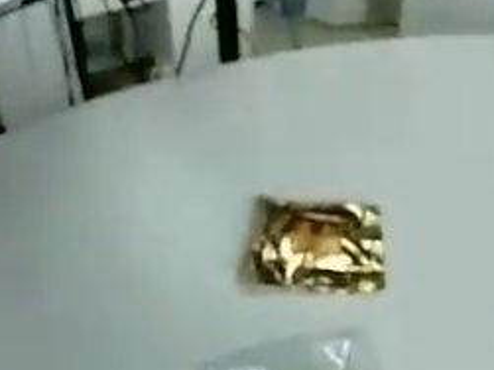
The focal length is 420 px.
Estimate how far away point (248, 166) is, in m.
0.247
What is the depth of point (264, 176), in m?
0.240
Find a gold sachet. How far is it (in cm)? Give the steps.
Location: (317, 243)
Opposite edges: (248, 242), (383, 249)
Size in pixels = √((383 - 248)² + (249 - 242)²) = 135 px
Real size ≈ 6.3 cm
Distance = focal length × real size / size in pixels = 420 × 6.3 / 135 = 19.6 cm
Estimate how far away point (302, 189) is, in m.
0.230
